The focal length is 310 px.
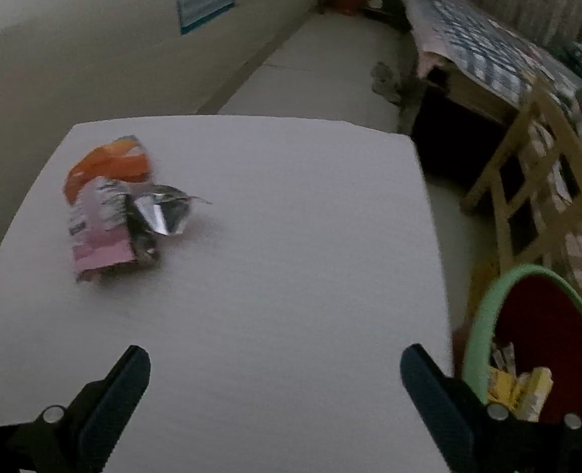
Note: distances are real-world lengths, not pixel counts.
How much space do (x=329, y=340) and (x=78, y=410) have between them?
8.44 inches

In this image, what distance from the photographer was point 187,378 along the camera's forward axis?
0.222m

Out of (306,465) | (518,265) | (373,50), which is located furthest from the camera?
(373,50)

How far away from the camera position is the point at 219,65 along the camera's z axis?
1.066 metres

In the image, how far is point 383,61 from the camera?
1.576 meters

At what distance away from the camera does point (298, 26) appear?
70.22 inches

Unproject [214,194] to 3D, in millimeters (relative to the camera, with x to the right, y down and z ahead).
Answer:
(-83, -46, 329)

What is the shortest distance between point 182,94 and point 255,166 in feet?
2.435

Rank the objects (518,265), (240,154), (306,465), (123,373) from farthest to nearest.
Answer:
(518,265), (240,154), (306,465), (123,373)

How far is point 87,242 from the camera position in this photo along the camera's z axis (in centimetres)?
22.7

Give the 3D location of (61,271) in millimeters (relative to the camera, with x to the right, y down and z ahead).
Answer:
(-245, 33, 265)

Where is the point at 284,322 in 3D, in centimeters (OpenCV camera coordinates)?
(-0.5, 7.2, 25.6)

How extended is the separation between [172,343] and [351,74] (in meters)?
1.555

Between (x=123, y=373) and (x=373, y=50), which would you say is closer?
(x=123, y=373)

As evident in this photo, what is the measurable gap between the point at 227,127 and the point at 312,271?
236mm

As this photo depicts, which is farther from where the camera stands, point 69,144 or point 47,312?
point 69,144

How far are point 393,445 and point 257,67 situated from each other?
5.239ft

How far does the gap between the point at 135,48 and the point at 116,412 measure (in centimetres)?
84.5

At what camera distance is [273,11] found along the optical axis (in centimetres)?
133.8

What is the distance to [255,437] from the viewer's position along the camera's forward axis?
201 millimetres

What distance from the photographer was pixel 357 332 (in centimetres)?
25.4

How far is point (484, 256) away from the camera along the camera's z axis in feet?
2.797

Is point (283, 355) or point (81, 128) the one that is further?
point (81, 128)
